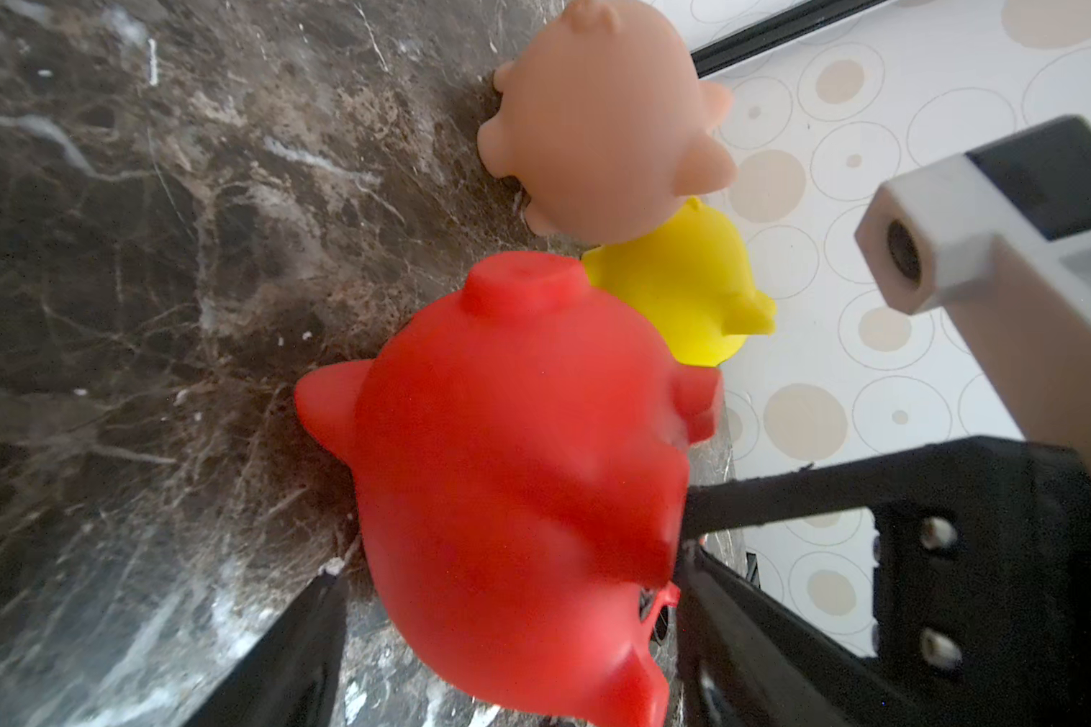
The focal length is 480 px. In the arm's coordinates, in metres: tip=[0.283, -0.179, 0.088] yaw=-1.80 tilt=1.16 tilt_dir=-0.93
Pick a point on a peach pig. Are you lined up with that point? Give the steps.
Peach pig: pixel (600, 118)
Spot straight below the gripper: (443, 590)
Error right in the image: about 0.088 m
Error up in the image: about 0.170 m
Image right, in the arm's axes = (cos(yaw), sin(yaw)) = (cos(-1.80), sin(-1.80)) = (-0.227, -0.974)
Image up, in the arm's axes = (-sin(yaw), cos(yaw)) = (0.974, -0.227)
Move = error right * image right + error up * image up = 0.088 * (-0.227, -0.974) + 0.170 * (0.974, -0.227) = (0.146, -0.124) m
New position = tip + move = (0.283, -0.179) + (0.146, -0.124) = (0.429, -0.303) m
Distance to move = sqrt(0.146^2 + (-0.124)^2) = 0.192 m
Lined up (within 0.02 m)? 0.192 >= 0.02, so no
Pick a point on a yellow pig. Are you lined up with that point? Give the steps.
Yellow pig: pixel (668, 283)
Spot straight below the gripper: (443, 590)
Error right in the image: about 0.202 m
Error up in the image: about 0.134 m
Image right, in the arm's axes = (cos(yaw), sin(yaw)) = (cos(-1.80), sin(-1.80)) = (-0.227, -0.974)
Image up, in the arm's axes = (-sin(yaw), cos(yaw)) = (0.974, -0.227)
Move = error right * image right + error up * image up = 0.202 * (-0.227, -0.974) + 0.134 * (0.974, -0.227) = (0.085, -0.227) m
New position = tip + move = (0.283, -0.179) + (0.085, -0.227) = (0.368, -0.406) m
Distance to move = sqrt(0.085^2 + (-0.227)^2) = 0.242 m
Lined up (within 0.02 m)? 0.242 >= 0.02, so no
